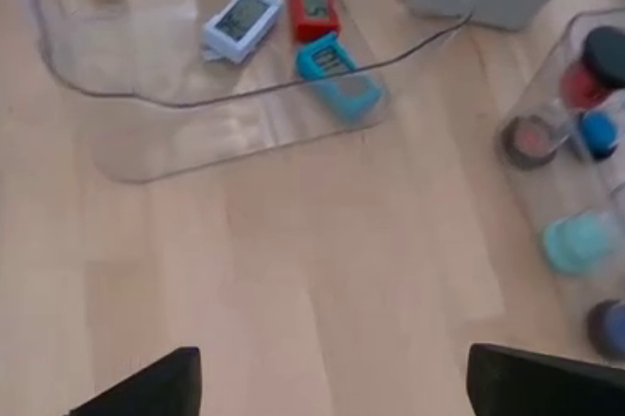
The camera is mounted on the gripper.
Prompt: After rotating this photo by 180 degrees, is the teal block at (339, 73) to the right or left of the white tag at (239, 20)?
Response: left

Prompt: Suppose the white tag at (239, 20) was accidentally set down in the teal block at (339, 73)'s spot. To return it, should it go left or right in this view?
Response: left

